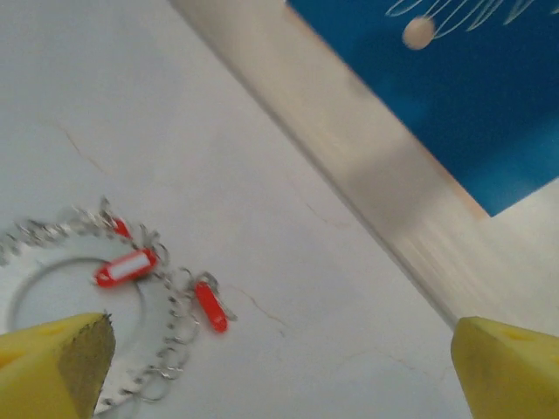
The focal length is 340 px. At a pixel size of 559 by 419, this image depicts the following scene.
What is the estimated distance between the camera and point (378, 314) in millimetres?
405

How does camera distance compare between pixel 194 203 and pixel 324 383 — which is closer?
pixel 324 383

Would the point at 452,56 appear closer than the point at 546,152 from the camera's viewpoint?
No

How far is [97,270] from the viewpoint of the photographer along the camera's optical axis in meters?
0.276

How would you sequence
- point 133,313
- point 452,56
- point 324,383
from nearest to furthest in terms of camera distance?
point 133,313, point 324,383, point 452,56

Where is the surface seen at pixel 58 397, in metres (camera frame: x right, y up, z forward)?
(-0.047, -0.040, 0.073)

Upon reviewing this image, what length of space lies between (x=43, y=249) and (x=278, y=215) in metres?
0.241

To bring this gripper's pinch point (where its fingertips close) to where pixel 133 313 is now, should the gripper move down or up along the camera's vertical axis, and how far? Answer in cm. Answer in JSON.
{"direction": "down", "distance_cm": 4.9}

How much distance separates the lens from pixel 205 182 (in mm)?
391

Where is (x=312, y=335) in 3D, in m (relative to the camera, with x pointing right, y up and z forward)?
(0.034, -0.126, 0.343)

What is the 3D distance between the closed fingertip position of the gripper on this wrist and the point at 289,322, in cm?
25.7

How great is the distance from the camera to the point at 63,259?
26.8 centimetres

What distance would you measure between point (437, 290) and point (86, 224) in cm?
45.2

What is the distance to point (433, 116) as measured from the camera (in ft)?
1.393

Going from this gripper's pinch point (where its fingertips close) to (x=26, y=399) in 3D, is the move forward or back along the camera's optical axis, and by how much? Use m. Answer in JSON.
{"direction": "back", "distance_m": 0.029}

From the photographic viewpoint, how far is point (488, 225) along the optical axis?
42.5cm

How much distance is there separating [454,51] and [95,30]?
45.3cm

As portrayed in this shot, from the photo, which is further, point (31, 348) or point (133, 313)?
point (133, 313)

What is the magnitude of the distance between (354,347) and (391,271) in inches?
5.64

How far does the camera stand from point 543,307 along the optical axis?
16.30 inches

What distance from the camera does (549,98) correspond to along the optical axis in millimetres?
352

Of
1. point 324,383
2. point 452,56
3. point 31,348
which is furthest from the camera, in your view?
point 452,56

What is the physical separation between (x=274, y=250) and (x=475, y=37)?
1.058 feet

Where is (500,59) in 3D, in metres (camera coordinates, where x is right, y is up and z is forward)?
(0.240, 0.162, 0.367)

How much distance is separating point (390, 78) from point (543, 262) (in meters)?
0.289

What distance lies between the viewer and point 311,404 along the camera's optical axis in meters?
0.300

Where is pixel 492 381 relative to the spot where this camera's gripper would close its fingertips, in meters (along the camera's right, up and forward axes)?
(0.048, -0.006, -0.016)
